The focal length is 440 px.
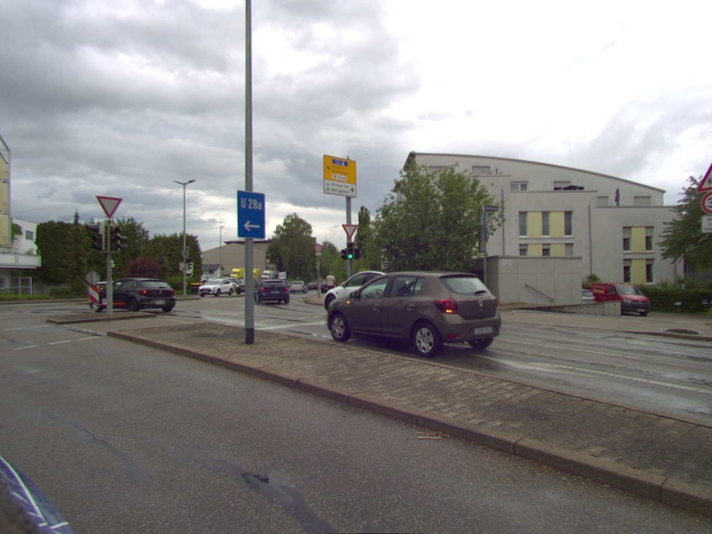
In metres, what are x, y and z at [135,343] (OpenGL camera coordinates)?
(-4.73, -1.60, -9.81)

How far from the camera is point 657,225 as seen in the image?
1489 inches

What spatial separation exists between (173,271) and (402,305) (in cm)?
5519

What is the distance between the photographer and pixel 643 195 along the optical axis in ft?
132

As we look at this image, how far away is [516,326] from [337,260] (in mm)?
31875

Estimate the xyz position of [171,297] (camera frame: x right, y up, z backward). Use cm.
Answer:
(-738, -117, -1821)

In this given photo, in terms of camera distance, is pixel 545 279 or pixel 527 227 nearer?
pixel 545 279

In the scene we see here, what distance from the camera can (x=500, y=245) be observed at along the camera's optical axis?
3781 centimetres

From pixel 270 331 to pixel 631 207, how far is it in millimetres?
37812

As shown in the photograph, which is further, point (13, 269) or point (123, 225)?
point (123, 225)

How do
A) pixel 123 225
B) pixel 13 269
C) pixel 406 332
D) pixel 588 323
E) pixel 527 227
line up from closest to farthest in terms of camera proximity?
pixel 406 332, pixel 588 323, pixel 527 227, pixel 13 269, pixel 123 225

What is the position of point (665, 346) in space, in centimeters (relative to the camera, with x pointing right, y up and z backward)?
(614, -154, -856)

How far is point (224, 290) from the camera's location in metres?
44.1

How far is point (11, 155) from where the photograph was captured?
4758 centimetres

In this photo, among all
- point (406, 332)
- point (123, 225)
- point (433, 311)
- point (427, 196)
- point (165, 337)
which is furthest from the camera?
point (123, 225)

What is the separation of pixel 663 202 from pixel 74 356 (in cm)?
4715

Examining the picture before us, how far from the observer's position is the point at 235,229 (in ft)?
27.0

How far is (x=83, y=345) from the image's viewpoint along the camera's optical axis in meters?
9.58

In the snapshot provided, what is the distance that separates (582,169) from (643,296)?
16810mm

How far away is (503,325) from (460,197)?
13.7m

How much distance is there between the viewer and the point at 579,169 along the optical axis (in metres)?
40.2

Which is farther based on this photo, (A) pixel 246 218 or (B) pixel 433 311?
(A) pixel 246 218

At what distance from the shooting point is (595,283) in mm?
30861
